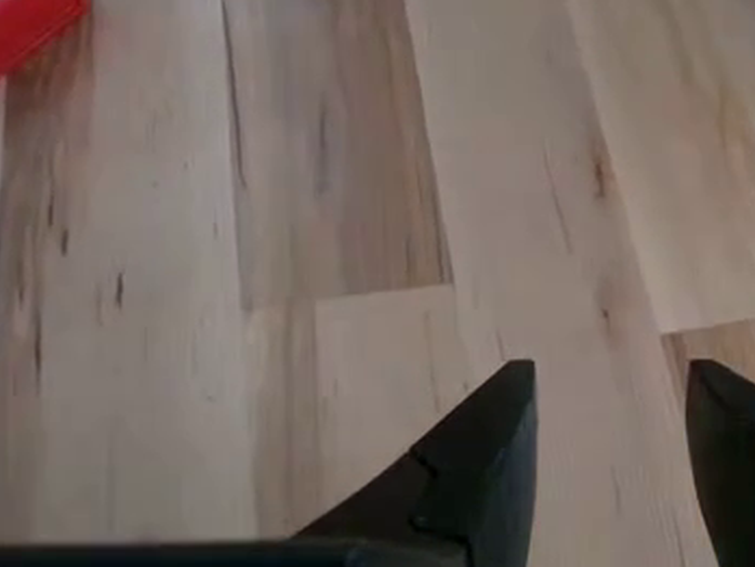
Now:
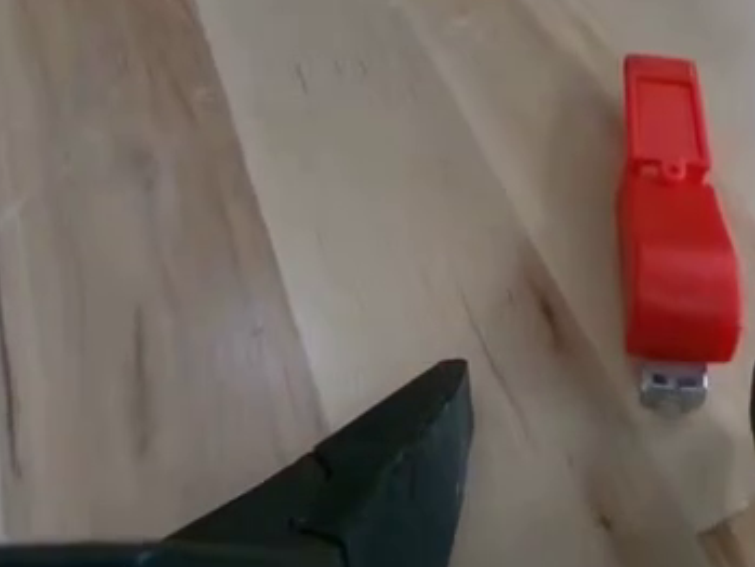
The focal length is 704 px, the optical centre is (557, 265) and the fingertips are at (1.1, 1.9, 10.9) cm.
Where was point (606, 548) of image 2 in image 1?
[603, 328]
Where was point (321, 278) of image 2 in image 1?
[449, 112]
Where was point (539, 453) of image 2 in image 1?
[573, 258]
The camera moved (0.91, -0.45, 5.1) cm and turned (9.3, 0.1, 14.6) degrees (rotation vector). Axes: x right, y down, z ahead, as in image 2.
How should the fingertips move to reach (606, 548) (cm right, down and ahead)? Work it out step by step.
Same point in image 1: (603, 328)
Lens distortion: small
Corrected for the turn = (603, 328) rotated by (-9.3, -0.1, -14.6) degrees = (633, 431)
Shift in y = 431 - 548 = -117 px
Pixels from centre = 431 - 265 = 166 px
Depth = (focal length · move down - pixels from centre · move ahead) / shift = (704 · (-0.45) - 166 · 5.1) / (-117) = (-316.8 - 846.6) / (-117) = -1163.4 / (-117) = 9.9 cm
Right of the camera = (x - centre x) · depth / focal length = (606 - 557) · 9.9 / 704 = 0.7 cm
Down from the camera = (y - centre y) · depth / focal length = (548 - 265) · 9.9 / 704 = 4.0 cm
From the fingertips = (right, down, depth) - fingertips = (0.7, 4.0, 9.9) - (1.1, 1.9, 10.9) = (-0.4, 2.1, -1.0) cm
Between the fingers? maybe
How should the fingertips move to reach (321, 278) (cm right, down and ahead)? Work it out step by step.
Same point in image 1: (449, 112)
Lens distortion: small
Corrected for the turn = (449, 112) rotated by (-9.3, -0.1, -14.6) degrees = (430, 259)
Shift in x = 430 - 321 = 109 px
Pixels from centre = 430 - 557 = -127 px
Depth = (focal length · move right - pixels from centre · move ahead) / shift = (704 · 0.91 - (-127) · 5.1) / 109 = (640.64 - (-647.7)) / 109 = 1288.34 / 109 = 11.8 cm
Right of the camera = (x - centre x) · depth / focal length = (321 - 557) · 11.8 / 704 = -4.0 cm
Down from the camera = (y - centre y) · depth / focal length = (278 - 265) · 11.8 / 704 = 0.2 cm
From the fingertips = (right, down, depth) - fingertips = (-4.0, 0.2, 11.8) - (1.1, 1.9, 10.9) = (-5.1, -1.7, 0.9) cm
Between the fingers? no
